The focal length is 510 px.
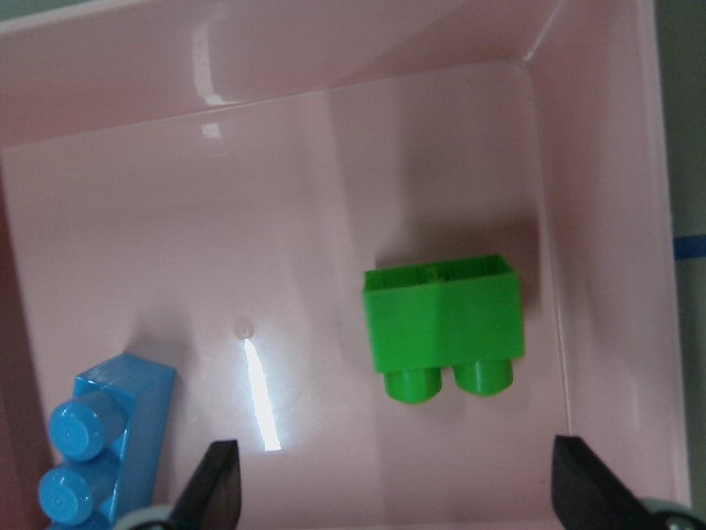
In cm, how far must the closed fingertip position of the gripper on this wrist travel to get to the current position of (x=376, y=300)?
7.0

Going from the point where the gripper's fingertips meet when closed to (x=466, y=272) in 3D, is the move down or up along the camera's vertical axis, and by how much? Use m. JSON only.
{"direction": "up", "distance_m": 0.055}

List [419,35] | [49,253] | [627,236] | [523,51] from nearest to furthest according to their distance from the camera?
[627,236] < [419,35] < [523,51] < [49,253]

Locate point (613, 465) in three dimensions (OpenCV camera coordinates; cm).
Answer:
(10.1, 7.8, 19.9)

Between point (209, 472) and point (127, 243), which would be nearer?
point (209, 472)

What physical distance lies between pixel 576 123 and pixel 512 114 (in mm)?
47

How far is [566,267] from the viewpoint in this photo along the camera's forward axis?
22.9 cm

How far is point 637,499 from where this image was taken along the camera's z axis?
11.1cm

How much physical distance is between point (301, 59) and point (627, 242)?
0.142 meters

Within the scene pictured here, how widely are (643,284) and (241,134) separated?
0.619ft

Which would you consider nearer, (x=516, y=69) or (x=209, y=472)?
(x=209, y=472)

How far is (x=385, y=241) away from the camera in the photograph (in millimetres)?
250

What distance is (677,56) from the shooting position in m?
0.227

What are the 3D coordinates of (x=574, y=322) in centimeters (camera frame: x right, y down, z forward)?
(9.8, 2.6, 23.0)

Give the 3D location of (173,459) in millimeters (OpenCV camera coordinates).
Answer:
(-98, 105, 277)

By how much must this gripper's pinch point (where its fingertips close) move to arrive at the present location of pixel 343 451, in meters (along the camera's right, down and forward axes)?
(-0.018, 0.038, 0.103)

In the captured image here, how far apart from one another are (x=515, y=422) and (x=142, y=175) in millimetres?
224

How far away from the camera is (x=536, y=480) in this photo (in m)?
0.250

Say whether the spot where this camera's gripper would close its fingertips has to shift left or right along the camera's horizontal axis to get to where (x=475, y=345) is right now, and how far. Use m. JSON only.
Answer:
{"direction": "right", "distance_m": 0.037}

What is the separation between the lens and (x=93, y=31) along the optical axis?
0.552 feet

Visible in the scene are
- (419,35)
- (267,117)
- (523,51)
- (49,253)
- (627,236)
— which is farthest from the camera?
(49,253)

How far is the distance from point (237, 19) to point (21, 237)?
0.187m

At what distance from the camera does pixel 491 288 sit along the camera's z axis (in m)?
0.204

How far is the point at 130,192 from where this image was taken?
0.265 meters

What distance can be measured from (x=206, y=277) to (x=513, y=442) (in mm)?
173

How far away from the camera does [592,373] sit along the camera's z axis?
212 millimetres

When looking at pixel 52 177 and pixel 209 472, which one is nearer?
pixel 209 472
